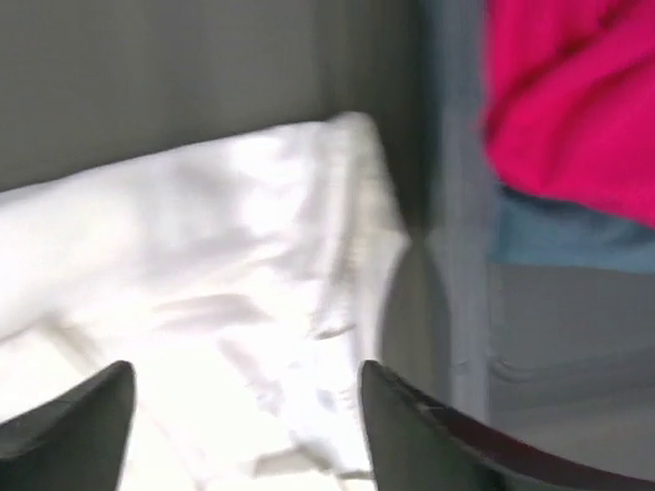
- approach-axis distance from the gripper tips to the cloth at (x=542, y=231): 10.8 cm
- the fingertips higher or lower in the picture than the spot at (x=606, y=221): lower
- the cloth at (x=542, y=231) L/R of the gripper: right
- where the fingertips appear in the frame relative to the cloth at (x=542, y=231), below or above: below
